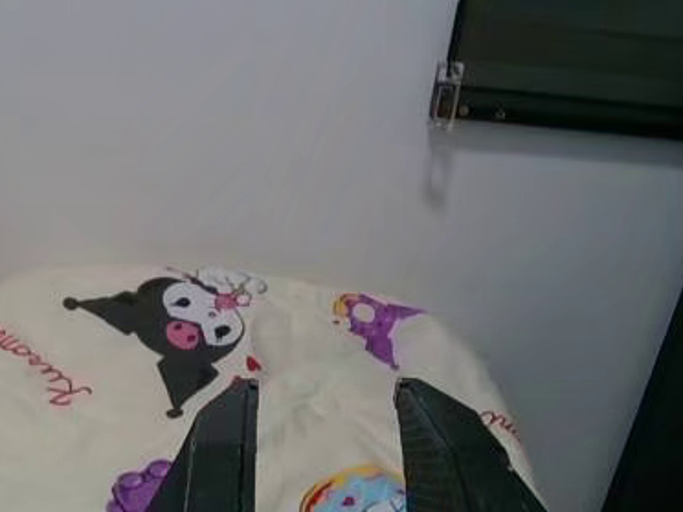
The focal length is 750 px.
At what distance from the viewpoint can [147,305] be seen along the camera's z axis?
85.4 centimetres

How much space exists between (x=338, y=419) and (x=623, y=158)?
51.1cm

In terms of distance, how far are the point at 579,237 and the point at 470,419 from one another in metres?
0.975

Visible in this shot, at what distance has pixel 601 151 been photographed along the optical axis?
99.1 cm

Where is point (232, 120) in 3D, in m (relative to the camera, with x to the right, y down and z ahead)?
(-0.134, -0.165, 0.914)

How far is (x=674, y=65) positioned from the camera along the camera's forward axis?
3.130 ft

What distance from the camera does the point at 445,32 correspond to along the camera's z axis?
92.0 cm

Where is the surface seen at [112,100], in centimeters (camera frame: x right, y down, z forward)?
(-27.5, -18.8, 88.6)

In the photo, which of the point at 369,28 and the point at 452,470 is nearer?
the point at 452,470

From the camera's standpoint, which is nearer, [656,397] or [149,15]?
[149,15]

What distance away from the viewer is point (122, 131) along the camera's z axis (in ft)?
2.948

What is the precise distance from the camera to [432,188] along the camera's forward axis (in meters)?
0.978

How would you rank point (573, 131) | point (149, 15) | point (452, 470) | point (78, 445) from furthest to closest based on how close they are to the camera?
point (573, 131)
point (149, 15)
point (78, 445)
point (452, 470)

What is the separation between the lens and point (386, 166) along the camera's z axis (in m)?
0.961

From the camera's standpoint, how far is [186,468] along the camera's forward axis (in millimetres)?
84

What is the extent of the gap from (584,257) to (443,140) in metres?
0.256

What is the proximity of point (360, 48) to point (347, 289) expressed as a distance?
30.5cm

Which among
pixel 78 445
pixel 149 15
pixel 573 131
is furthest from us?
pixel 573 131

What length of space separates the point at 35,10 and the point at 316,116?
351mm

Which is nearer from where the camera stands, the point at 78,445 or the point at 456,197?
the point at 78,445

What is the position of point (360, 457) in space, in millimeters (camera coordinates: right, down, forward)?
(19, 198, 724)

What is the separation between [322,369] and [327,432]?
106 millimetres

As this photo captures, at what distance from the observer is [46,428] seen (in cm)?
67.8
